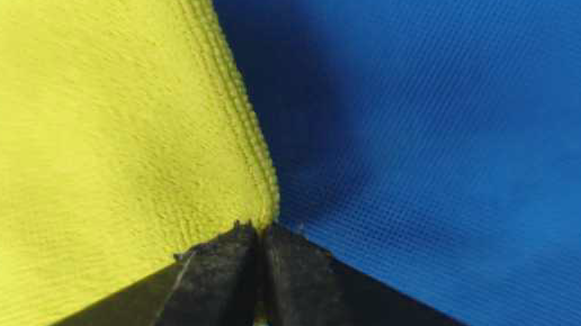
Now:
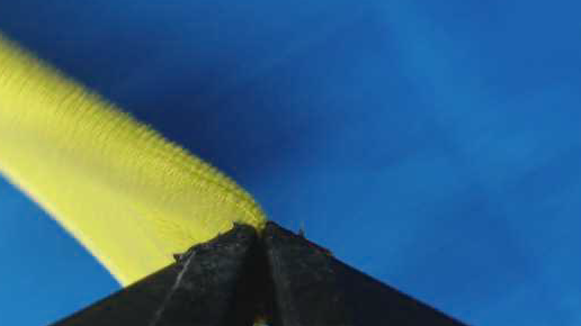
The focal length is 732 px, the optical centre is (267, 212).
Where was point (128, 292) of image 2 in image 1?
on the gripper
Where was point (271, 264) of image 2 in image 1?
on the gripper
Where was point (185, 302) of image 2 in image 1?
on the gripper
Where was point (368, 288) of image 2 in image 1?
on the gripper
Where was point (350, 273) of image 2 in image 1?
on the gripper
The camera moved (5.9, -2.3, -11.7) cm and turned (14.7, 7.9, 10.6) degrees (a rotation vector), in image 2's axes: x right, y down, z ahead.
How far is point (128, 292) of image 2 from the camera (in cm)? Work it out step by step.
Match in image 1: it moves with the camera, so can't triangulate
Depth by eye ≈ 10.4 cm
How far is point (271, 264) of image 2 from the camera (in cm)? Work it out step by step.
Match in image 1: it moves with the camera, so can't triangulate
Depth by eye ≈ 12.3 cm
